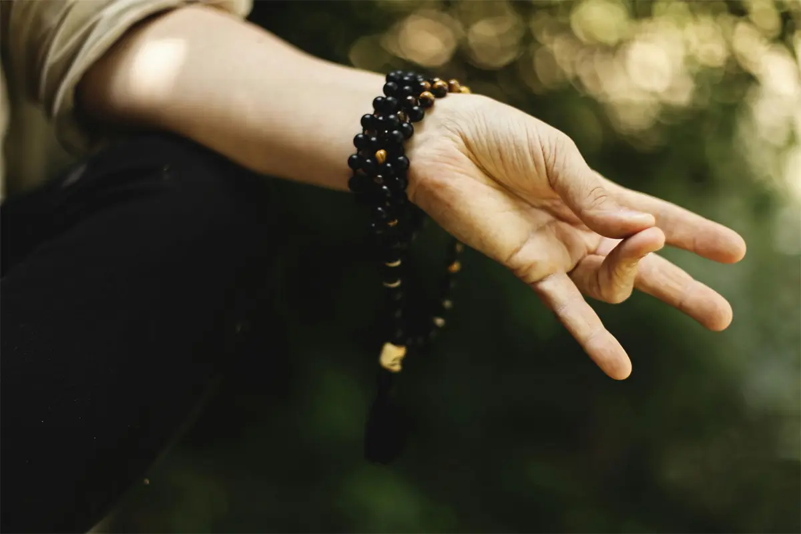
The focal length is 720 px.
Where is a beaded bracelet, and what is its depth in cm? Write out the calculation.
Pixel: (396, 237)
Edge pixels: (392, 458), (399, 71)
Size in pixels = √((399 − 392)² + (458 − 71)²) = 387 px
Actual size ≈ 19.0 cm
Distance = focal length × actual size / size in pixels = 720 × 19.0 / 387 = 35.3 cm
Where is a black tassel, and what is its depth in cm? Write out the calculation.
Pixel: (386, 422)
Edge pixels: (384, 464), (388, 370)
Size in pixels = √((388 − 384)² + (464 − 370)²) = 94 px
Actual size ≈ 5.1 cm
Distance = focal length × actual size / size in pixels = 720 × 5.1 / 94 = 39.1 cm
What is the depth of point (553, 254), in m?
0.34
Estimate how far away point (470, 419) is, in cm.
50.3
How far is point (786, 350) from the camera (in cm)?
46.9
